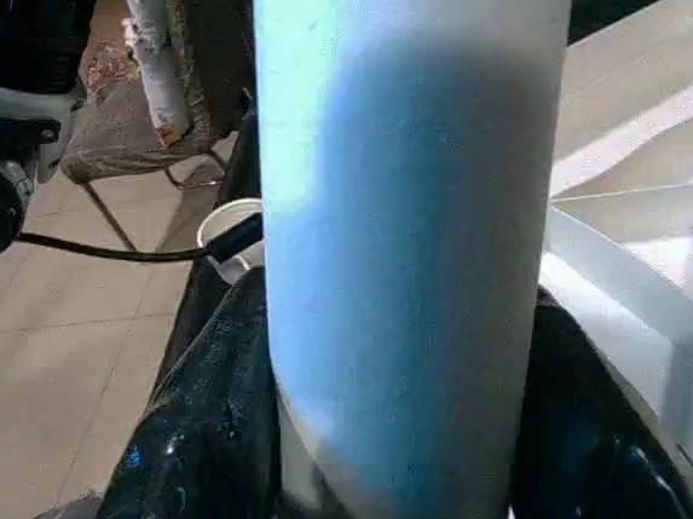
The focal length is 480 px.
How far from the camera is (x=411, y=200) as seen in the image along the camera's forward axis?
0.195ft

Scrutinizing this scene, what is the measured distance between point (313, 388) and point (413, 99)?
0.04m

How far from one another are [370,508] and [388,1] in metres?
0.07

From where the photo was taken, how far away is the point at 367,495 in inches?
2.85

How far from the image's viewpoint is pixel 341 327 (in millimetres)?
65

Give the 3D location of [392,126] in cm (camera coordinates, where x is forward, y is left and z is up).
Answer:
(5.7, -0.6, 1.6)

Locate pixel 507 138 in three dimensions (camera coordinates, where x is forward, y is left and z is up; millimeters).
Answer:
(60, -20, 15)

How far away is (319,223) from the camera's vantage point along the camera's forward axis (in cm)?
6.3

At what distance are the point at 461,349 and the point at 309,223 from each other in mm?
27

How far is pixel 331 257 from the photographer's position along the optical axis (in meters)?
0.06

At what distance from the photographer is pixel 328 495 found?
0.07m

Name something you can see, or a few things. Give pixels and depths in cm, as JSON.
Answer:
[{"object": "leg", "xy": [410, 238], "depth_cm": 6.1}]

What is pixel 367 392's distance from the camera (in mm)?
67

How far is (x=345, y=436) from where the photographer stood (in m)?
0.07
